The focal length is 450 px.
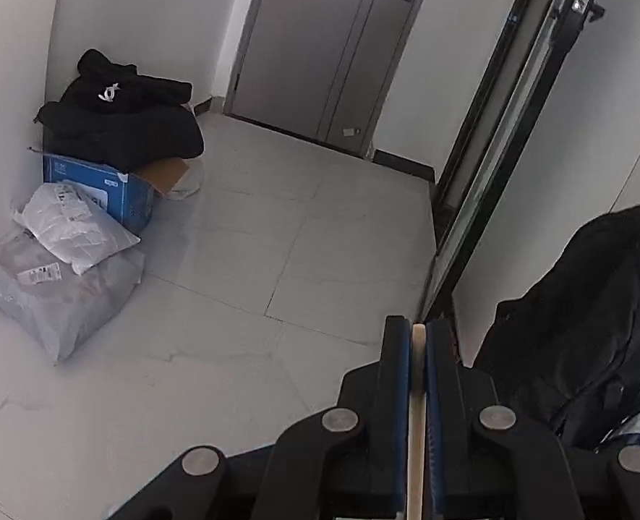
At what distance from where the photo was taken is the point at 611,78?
673 mm

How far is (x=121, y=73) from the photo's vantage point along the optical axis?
1.15m

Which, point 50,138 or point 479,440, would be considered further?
point 50,138

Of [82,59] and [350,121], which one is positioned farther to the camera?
[350,121]

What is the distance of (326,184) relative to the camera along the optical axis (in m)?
1.99

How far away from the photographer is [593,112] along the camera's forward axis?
0.73m

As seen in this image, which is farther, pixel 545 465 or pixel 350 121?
pixel 350 121

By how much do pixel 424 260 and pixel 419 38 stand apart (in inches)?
46.37

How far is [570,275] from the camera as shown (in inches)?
20.10

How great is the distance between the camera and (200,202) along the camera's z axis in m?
1.58

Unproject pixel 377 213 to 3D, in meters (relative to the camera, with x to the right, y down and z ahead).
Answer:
(0.248, -0.199, 1.902)

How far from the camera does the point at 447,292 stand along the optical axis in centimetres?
100.7

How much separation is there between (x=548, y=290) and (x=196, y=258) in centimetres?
103.4

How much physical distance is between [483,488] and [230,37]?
2.46 metres

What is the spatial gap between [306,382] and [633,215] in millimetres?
817

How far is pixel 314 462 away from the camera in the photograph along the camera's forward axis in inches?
2.81

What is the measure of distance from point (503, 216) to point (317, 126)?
5.027 ft

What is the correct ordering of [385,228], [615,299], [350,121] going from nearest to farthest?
1. [615,299]
2. [385,228]
3. [350,121]

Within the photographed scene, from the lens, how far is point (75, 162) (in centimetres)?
105.0

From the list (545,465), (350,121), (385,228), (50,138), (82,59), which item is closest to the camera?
(545,465)

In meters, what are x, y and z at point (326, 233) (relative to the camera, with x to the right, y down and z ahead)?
(0.024, -0.095, 1.651)

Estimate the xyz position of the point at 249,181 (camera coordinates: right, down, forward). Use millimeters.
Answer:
(-297, -317, 1824)

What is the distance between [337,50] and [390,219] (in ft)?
3.17
